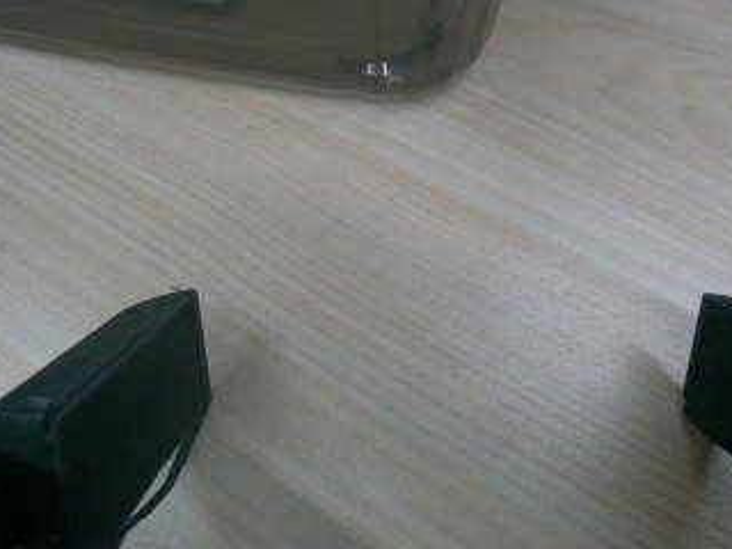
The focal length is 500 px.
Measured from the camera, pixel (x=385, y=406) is 96 mm away.
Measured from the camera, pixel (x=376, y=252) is 112 mm away.
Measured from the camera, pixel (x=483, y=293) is 105 mm away.
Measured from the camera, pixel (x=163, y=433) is 74 mm away.
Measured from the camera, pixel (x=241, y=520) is 88 mm away.
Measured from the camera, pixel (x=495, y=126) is 127 mm away.
